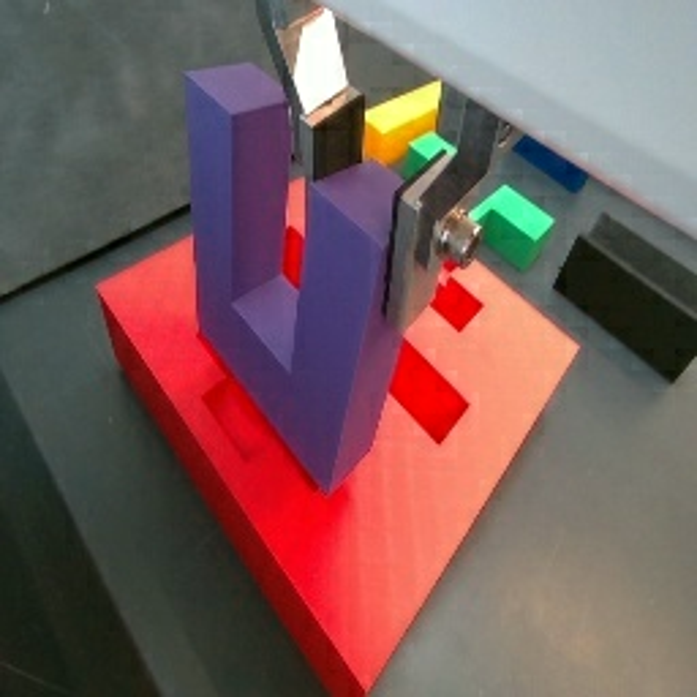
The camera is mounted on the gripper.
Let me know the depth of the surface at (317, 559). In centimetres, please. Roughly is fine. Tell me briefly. The surface at (317, 559) is at a depth of 20 cm.
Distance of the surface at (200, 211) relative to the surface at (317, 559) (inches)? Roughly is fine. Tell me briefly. The surface at (317, 559) and the surface at (200, 211) sit about 5 in from each other.
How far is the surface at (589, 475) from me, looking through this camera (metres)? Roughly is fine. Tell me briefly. Seen from the camera, the surface at (589, 475) lies at a depth of 0.31 m.
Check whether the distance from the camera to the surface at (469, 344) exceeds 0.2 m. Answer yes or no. Yes.
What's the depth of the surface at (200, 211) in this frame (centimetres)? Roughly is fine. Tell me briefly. The surface at (200, 211) appears at a camera distance of 19 cm.
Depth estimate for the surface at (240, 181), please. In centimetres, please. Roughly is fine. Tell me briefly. The surface at (240, 181) is at a depth of 17 cm.
